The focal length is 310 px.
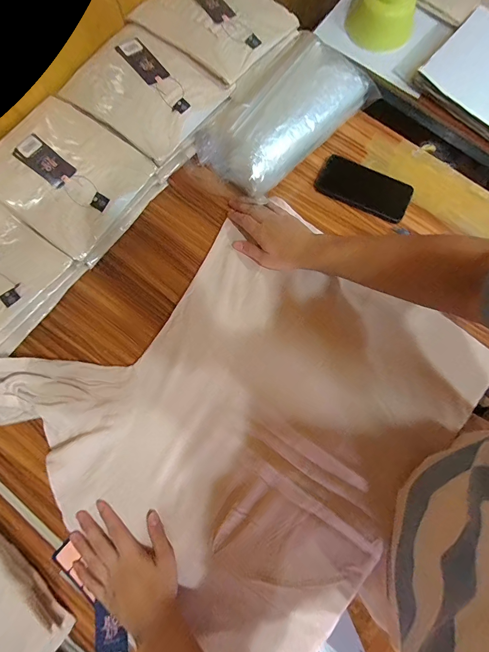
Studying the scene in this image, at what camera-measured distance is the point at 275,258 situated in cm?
50.1

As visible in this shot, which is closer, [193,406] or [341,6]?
[193,406]

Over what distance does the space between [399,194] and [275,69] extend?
0.299 m

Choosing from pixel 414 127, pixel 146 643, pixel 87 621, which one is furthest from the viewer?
pixel 414 127

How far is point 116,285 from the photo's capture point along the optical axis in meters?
0.541

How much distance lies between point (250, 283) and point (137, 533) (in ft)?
1.416

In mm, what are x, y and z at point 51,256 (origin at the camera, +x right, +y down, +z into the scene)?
(-310, -112, 490)

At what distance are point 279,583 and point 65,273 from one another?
58.4cm

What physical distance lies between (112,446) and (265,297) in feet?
1.140

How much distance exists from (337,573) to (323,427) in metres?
0.214

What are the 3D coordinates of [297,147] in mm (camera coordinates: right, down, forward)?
(87, -292, 500)

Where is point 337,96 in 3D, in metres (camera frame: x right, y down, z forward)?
(0.155, -0.383, 0.510)

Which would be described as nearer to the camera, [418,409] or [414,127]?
[418,409]

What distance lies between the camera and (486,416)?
730mm

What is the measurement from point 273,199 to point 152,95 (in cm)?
27.1

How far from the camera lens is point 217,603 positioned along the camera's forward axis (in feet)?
1.451

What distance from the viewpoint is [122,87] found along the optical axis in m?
0.523

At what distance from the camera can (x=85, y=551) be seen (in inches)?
17.94

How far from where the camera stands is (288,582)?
45.5 cm

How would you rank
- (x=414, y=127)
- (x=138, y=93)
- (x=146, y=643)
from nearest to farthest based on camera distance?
1. (x=146, y=643)
2. (x=138, y=93)
3. (x=414, y=127)

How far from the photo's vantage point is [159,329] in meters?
0.530

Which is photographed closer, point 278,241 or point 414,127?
point 278,241

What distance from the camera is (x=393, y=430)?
485 mm
